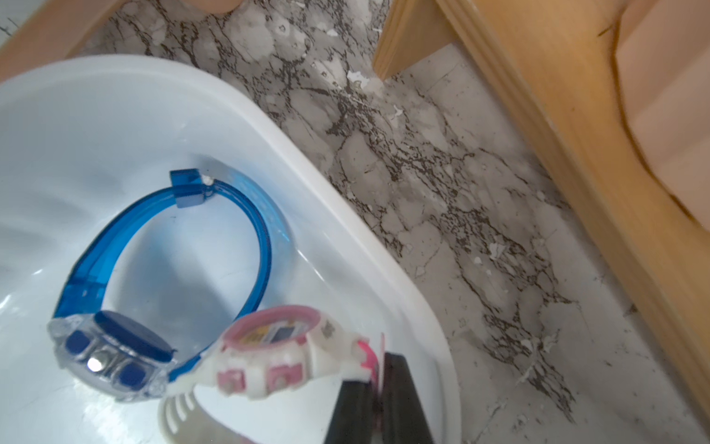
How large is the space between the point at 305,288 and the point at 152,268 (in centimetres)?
6.5

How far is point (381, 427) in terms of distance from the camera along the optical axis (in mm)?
77

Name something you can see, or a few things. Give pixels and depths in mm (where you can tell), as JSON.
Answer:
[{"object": "pink-and-white plastic watch", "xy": [277, 352]}, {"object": "translucent blue watch", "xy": [113, 352], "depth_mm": 103}]

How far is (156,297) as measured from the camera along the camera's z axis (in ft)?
0.450

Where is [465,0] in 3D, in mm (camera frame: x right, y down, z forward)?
(39, -73, 104)

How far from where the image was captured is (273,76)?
0.539ft

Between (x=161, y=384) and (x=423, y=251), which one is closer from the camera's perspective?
(x=161, y=384)

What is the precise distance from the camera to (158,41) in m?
0.155

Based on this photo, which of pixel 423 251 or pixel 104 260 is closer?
pixel 104 260

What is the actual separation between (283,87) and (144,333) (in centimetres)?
12.0

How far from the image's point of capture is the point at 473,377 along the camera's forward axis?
0.163 meters

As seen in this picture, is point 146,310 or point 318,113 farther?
point 318,113

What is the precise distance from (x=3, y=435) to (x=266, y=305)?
98 mm

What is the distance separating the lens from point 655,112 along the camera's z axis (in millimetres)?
93

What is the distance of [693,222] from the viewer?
0.105m

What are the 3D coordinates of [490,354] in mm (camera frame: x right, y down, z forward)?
(72, 64, 166)

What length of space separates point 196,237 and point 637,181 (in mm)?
174

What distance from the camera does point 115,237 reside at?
0.115 m
